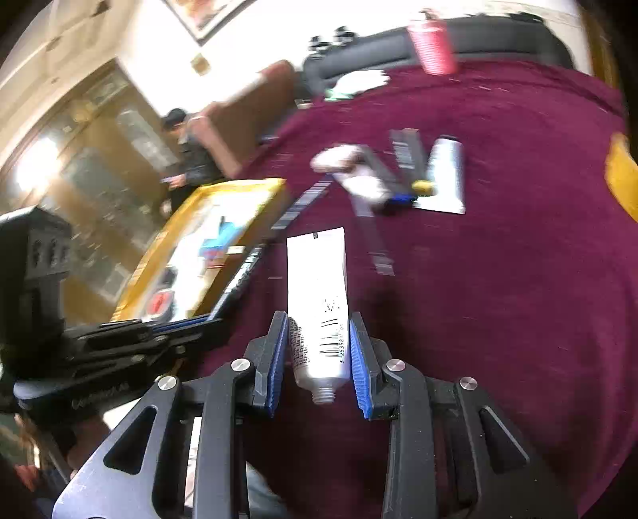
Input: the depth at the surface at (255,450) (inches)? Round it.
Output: 6 in
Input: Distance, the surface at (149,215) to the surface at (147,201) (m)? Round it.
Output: 0.19 m
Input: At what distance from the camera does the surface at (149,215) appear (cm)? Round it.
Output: 255 cm
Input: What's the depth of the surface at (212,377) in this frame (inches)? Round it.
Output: 3 in
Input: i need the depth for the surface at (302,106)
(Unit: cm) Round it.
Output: 142 cm
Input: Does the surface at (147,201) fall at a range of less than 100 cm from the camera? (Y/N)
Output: N
